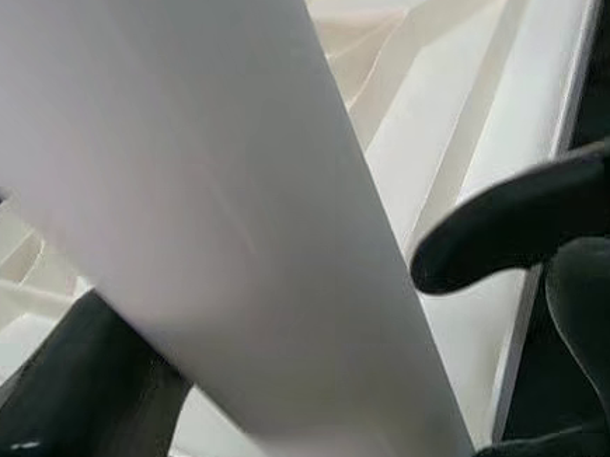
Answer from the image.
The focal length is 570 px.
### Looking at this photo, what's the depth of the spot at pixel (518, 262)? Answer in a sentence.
The depth is 14.3 cm.

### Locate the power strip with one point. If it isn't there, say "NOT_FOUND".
NOT_FOUND

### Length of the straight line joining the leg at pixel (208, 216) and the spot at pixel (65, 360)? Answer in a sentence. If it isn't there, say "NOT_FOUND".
It's about 2.3 cm.

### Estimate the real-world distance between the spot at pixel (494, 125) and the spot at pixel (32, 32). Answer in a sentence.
That's roughly 25.0 cm.

